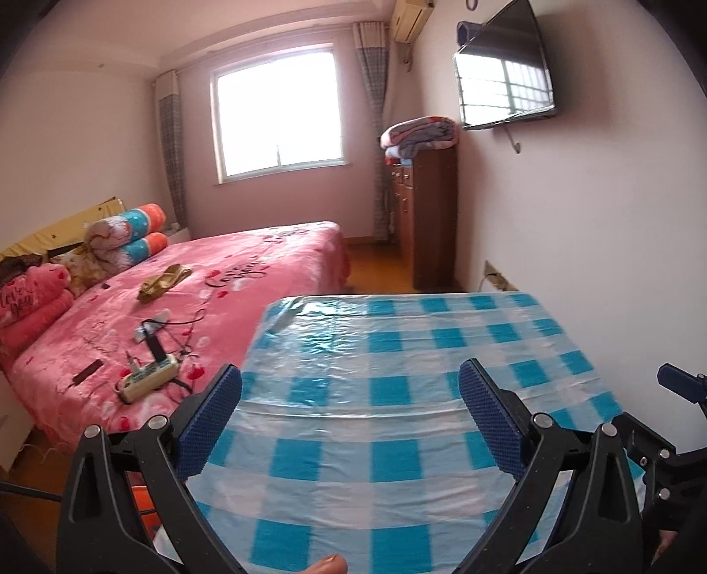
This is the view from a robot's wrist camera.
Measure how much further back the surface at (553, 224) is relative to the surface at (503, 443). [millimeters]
622 millimetres
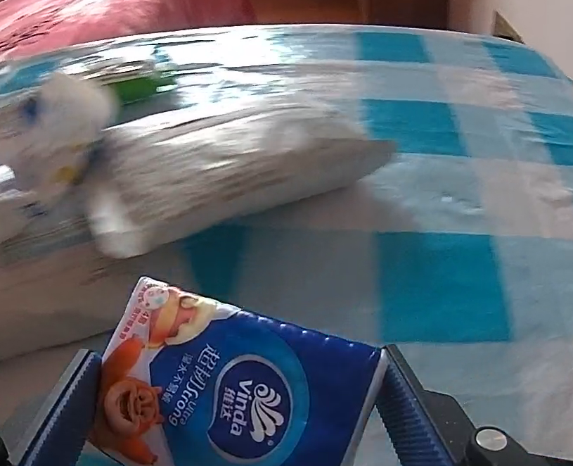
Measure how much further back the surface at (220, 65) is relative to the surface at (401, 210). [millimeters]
110 millimetres
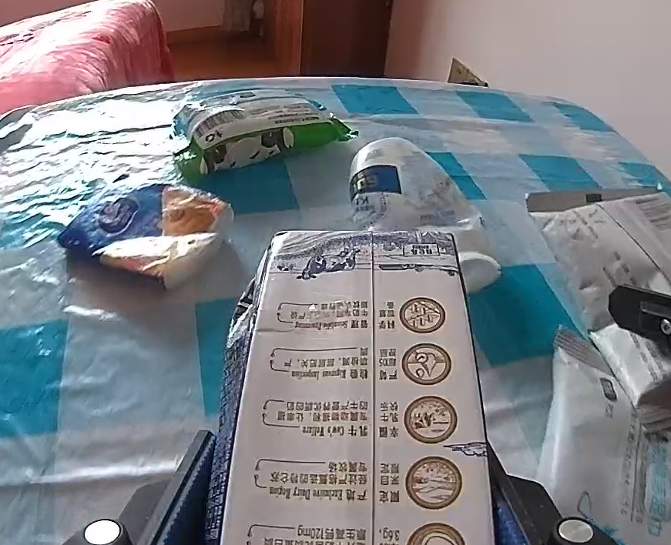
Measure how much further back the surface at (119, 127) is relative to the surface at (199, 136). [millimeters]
52 millimetres
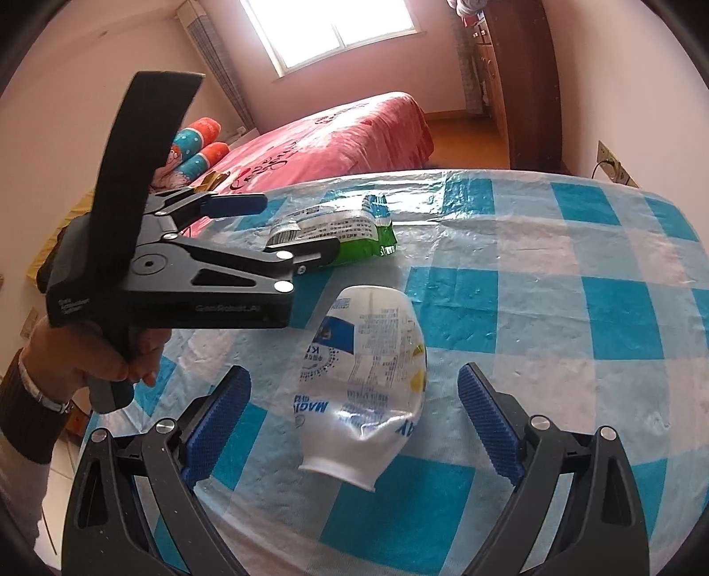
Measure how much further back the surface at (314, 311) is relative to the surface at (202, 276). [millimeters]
80 millimetres
